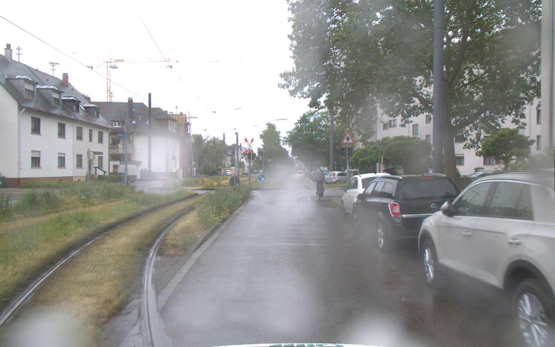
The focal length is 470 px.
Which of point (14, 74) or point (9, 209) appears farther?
point (14, 74)

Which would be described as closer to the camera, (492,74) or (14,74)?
(492,74)

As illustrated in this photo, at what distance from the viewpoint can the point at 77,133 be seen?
159 ft

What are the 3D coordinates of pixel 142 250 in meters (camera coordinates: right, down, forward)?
(-2.61, 1.42, 8.72)

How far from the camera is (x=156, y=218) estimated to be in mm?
14193

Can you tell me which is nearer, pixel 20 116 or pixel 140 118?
pixel 20 116

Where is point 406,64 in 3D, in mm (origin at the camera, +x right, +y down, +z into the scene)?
(5748, -4705, 21602)

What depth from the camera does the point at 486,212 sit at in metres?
5.02

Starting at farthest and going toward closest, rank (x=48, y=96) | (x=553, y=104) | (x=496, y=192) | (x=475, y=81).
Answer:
(x=48, y=96)
(x=475, y=81)
(x=553, y=104)
(x=496, y=192)

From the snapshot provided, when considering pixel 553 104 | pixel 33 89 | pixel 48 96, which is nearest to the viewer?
pixel 553 104

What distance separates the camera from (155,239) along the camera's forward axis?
1009 centimetres

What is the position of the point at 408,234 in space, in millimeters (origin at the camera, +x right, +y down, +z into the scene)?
(2359, 1129, 8694)

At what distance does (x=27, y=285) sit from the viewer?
246 inches

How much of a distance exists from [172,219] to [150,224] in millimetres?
1555

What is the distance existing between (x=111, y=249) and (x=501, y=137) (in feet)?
132

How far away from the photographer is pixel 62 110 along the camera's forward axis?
4550 cm

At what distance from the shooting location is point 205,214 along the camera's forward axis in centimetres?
1184

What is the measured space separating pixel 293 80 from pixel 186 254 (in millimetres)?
22250

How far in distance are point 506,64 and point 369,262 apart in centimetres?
2260

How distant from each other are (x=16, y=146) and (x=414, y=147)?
118 ft

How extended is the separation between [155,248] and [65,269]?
8.38 feet

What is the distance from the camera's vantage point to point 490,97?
24.6 metres

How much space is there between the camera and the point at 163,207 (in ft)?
60.7
